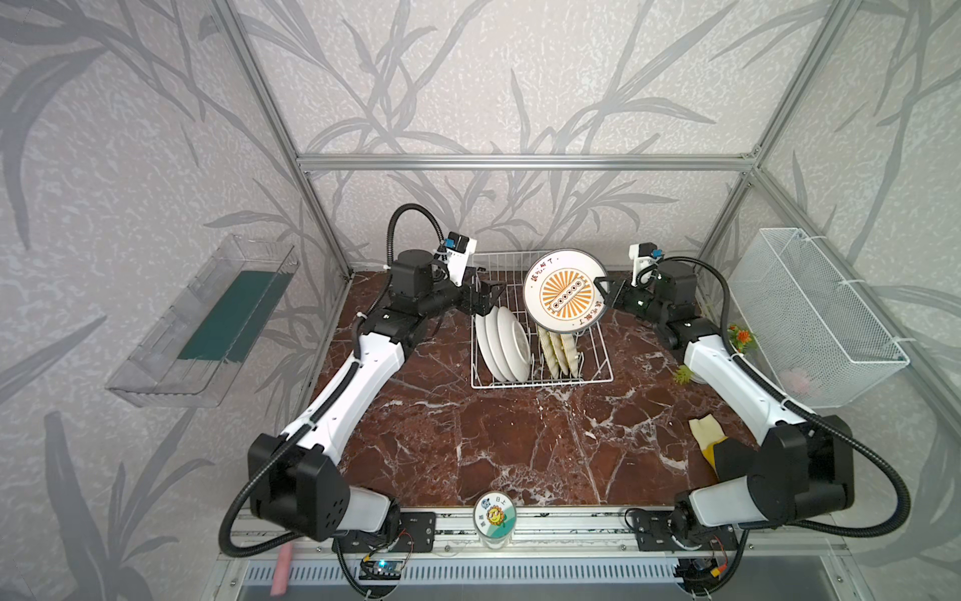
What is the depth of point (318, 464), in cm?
40.0
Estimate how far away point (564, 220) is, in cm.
114.0
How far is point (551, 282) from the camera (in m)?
0.866
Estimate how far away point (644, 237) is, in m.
1.194
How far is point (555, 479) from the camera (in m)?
0.823
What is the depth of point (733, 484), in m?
0.550
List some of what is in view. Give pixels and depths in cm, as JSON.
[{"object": "yellow black rubber glove", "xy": [715, 445], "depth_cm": 85.0}]
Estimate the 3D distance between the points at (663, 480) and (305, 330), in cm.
99.8
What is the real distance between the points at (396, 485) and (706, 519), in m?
0.615
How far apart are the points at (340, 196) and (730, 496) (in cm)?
112.8
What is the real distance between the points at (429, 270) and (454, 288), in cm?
8.6
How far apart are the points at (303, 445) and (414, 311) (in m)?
0.247
